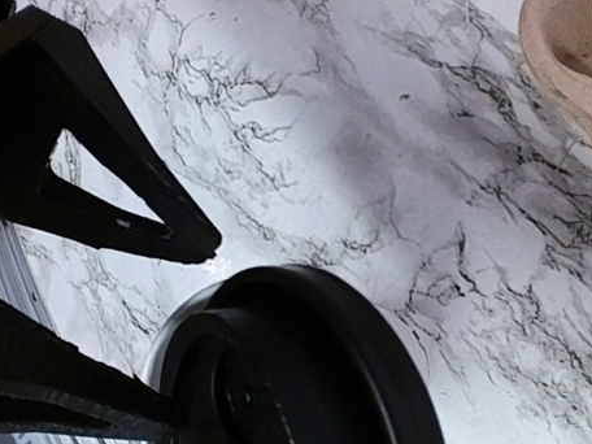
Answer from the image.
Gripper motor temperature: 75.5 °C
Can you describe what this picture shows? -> Black gripper fingers reach in from the left over a white marble-patterned surface, with a round black lid-like object at the bottom and part of a pinkish-beige object in the top right corner.
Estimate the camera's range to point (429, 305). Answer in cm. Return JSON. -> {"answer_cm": 20.0}
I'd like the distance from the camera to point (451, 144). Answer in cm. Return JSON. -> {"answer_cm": 20.6}
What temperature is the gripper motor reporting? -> The gripper motor is reporting 75.5 °C.
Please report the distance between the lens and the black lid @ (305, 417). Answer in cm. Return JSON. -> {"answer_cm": 6.8}
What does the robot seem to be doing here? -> It seems to be reaching for or handling the item between its fingers.
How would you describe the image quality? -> Slightly soft and grainy, with dark shadows
